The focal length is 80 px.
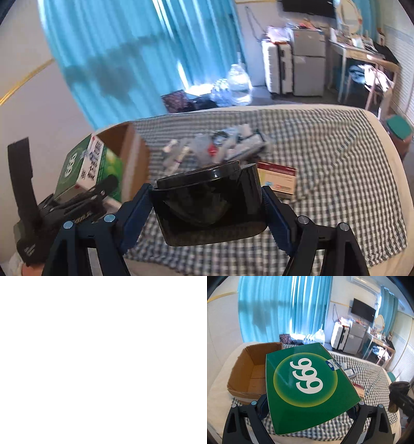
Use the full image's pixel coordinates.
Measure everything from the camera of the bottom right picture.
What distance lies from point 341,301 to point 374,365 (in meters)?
1.719

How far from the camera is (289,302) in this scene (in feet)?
4.729

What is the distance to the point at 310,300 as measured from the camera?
4.922ft

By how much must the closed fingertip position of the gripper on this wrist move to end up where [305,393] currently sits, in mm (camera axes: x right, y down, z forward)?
(-2, -6, -55)

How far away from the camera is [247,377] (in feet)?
1.120

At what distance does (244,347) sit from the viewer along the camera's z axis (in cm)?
54.9

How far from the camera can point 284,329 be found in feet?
5.674

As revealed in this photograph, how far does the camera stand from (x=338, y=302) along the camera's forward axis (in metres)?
1.368

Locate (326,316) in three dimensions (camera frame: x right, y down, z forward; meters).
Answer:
(0.485, -1.184, 1.671)

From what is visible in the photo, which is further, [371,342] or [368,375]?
[371,342]

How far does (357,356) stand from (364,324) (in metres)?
0.925

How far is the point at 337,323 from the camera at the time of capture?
1.556m

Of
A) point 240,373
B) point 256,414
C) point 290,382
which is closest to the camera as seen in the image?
point 256,414

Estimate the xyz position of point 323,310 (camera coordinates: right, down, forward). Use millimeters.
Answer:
(392, -1334, 1631)

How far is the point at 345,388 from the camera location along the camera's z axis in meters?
0.077

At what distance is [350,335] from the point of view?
148.7 cm

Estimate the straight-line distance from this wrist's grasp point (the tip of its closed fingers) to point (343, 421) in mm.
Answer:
305

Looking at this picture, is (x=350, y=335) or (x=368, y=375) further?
(x=350, y=335)

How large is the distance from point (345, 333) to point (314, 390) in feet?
5.795

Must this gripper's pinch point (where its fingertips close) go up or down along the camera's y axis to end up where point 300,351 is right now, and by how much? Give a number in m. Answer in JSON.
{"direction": "up", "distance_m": 0.054}

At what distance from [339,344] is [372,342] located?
86.7 centimetres

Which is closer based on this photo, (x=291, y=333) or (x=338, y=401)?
(x=338, y=401)

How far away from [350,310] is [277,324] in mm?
1720

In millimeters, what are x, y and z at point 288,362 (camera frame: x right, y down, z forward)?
(-25, -3, 103)

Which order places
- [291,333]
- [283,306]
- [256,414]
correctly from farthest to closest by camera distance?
[291,333]
[283,306]
[256,414]

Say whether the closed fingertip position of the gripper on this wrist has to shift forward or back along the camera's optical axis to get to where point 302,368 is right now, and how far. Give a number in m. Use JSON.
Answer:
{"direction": "back", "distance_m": 0.034}

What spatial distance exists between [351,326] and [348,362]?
1.345 m
